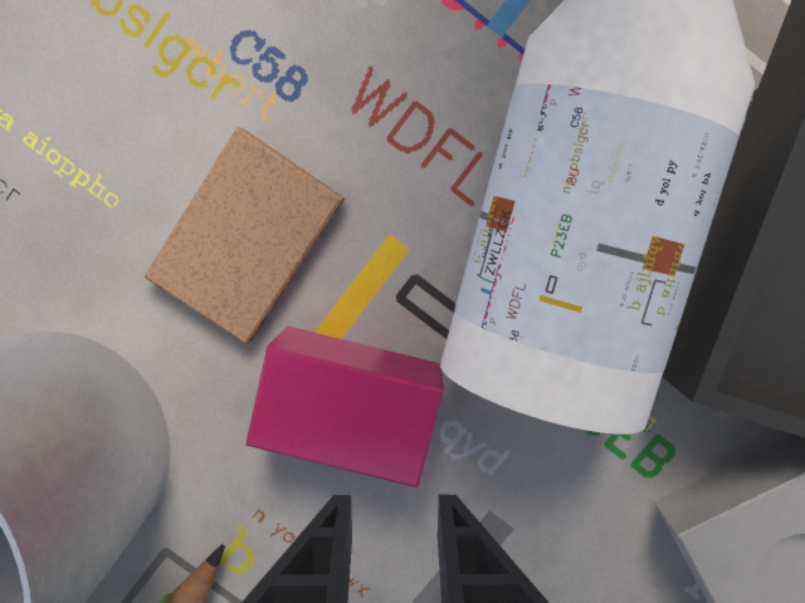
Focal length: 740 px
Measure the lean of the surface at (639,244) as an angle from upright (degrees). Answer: 78
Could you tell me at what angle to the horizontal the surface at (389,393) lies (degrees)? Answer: 0
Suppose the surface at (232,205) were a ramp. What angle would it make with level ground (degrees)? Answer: 0
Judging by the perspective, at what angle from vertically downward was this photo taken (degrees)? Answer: 9
